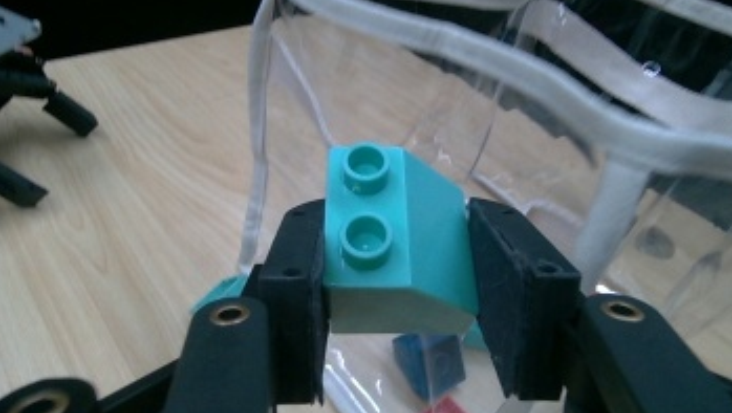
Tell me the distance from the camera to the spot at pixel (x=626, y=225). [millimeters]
119
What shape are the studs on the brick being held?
Round, like short hollow cylinders
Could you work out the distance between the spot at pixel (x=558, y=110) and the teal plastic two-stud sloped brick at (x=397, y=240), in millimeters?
75
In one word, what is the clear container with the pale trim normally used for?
Storage
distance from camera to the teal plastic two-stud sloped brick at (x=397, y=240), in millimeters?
90
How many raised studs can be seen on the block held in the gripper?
There are two studs on the block.
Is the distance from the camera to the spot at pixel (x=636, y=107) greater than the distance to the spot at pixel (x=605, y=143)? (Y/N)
Y
